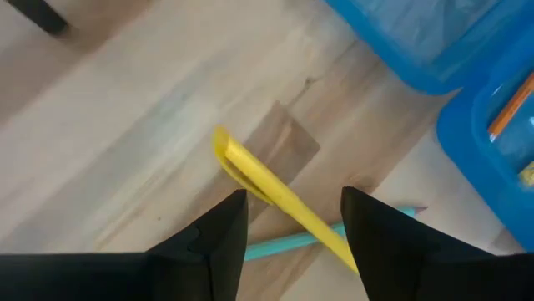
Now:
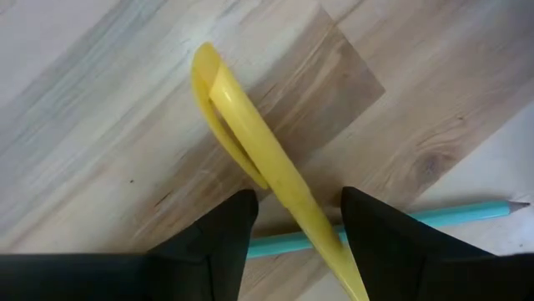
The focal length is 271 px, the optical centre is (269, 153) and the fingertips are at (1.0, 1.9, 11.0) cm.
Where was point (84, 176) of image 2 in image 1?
[125, 218]
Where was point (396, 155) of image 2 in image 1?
[335, 187]
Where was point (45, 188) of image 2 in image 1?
[98, 228]
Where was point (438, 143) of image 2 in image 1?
[359, 177]
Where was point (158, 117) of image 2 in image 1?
[176, 176]
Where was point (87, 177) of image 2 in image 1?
[127, 219]
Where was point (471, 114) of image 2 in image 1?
[378, 158]
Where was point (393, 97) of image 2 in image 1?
[327, 150]
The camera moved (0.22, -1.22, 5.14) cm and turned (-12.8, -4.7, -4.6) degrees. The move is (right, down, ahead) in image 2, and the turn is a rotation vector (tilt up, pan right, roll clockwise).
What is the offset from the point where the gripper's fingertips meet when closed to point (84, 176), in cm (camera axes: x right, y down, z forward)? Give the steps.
In image 1: (125, 218)
Lens distortion: small
With the camera's turn undone = (125, 218) rotated by (12.8, 4.7, 4.6) degrees = (153, 145)
Disparity in x = 153 − 84 = 69 px
Pixels from centre = 153 − 269 = -116 px
Depth = (focal length × move right − pixels from centre × move ahead) / disparity = (271 × 0.22 − (-116) × 5.14) / 69 = (59.62 − (-596.24)) / 69 = 655.86 / 69 = 9.5 cm
Right of the camera = (x − centre x) × depth / focal length = (84 − 269) × 9.5 / 271 = -6.5 cm
Down from the camera = (y − centre y) × depth / focal length = (176 − 153) × 9.5 / 271 = 0.8 cm
Offset = (right, down, depth) − fingertips = (-6.5, 0.8, 9.5) − (1.0, 1.9, 11.0) = (-7.5, -1.1, -1.5) cm
Between the fingers? no
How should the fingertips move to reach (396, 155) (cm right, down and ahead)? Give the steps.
In image 1: (335, 187)
Lens distortion: small
With the camera's turn undone = (335, 187) rotated by (12.8, 4.7, 4.6) degrees = (358, 133)
Disparity in x = 358 − 396 = -38 px
Pixels from centre = 358 − 269 = 89 px
Depth = (focal length × move right − pixels from centre × move ahead) / disparity = (271 × 0.22 − 89 × 5.14) / (-38) = (59.62 − 457.46) / (-38) = -397.84 / (-38) = 10.5 cm
Right of the camera = (x − centre x) × depth / focal length = (396 − 269) × 10.5 / 271 = 4.9 cm
Down from the camera = (y − centre y) × depth / focal length = (155 − 153) × 10.5 / 271 = 0.1 cm
Offset = (right, down, depth) − fingertips = (4.9, 0.1, 10.5) − (1.0, 1.9, 11.0) = (3.9, -1.8, -0.5) cm
Between the fingers? no
